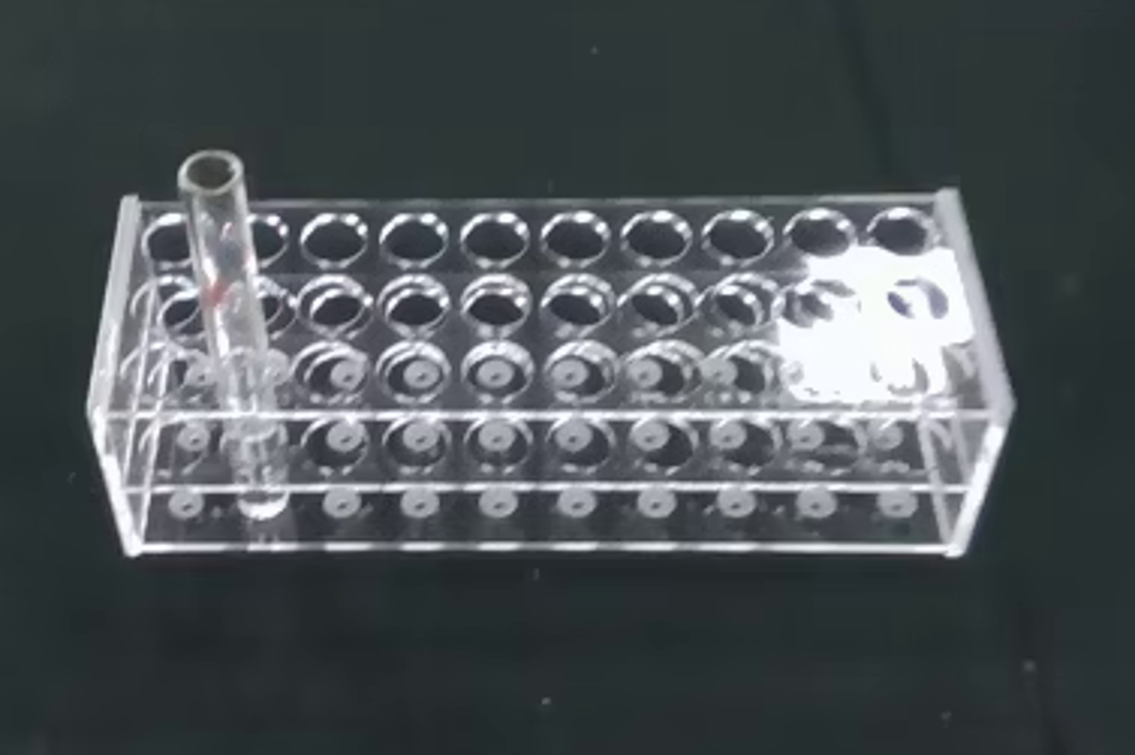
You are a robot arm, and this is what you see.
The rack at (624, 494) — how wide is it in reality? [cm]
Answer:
10 centimeters
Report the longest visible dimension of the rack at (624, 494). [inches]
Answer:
10 inches
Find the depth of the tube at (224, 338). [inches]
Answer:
19 inches
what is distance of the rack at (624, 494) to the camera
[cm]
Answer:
56 centimeters
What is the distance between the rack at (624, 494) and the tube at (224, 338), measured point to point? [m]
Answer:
0.14 meters
